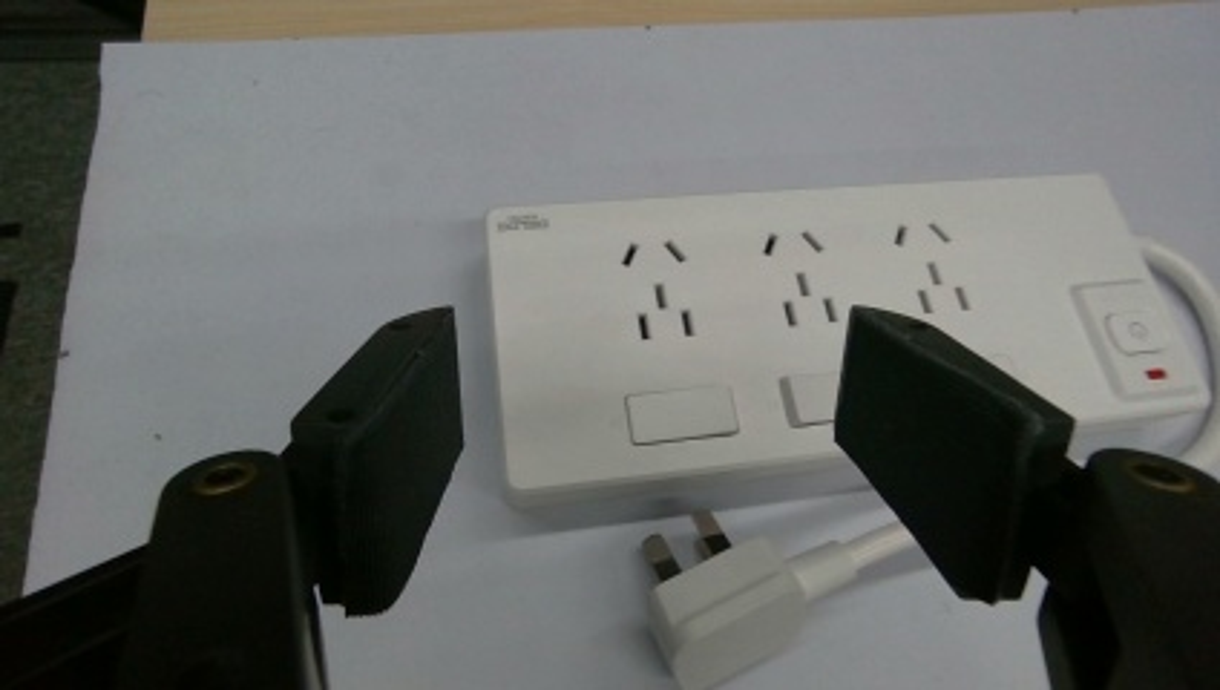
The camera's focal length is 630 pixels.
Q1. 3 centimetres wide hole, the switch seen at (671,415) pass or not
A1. yes

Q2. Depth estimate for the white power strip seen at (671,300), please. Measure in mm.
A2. about 179 millimetres

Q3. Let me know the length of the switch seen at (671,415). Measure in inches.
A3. about 1.1 inches

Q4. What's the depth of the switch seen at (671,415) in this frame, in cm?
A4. about 16.6 centimetres

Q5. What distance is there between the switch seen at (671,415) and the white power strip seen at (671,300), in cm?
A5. about 3.4 centimetres

